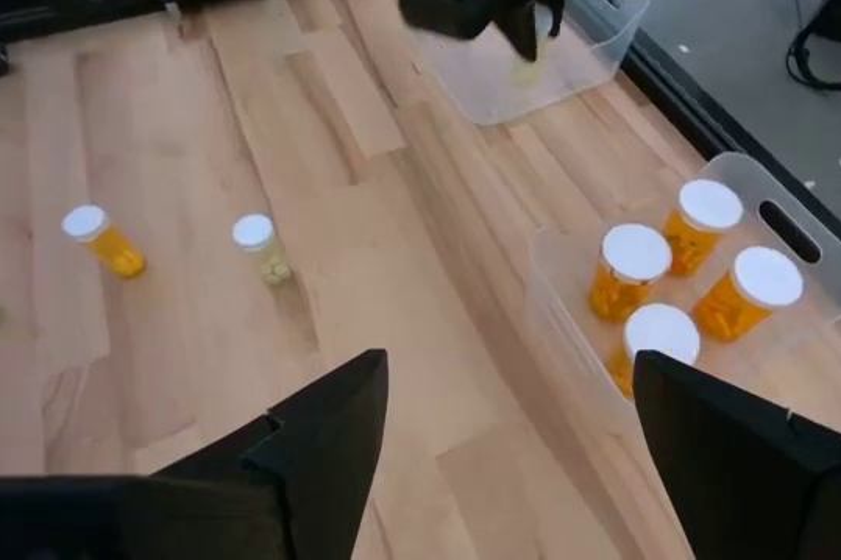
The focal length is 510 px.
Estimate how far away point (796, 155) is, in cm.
172.3
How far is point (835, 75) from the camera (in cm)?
192.8
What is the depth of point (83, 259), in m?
0.405
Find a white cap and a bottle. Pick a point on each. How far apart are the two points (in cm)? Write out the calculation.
White cap: pixel (765, 272), depth ≈ 33.4 cm
Bottle: pixel (86, 225), depth ≈ 34.6 cm
Offset in the image plane ≈ 46.2 cm
Depth offset = 34.6 - 33.4 = 1.2 cm
Total distance = sqrt(offset in the image plane^2 + depth offset^2) = sqrt(46.2^2 + 1.2^2) = 46.2 cm
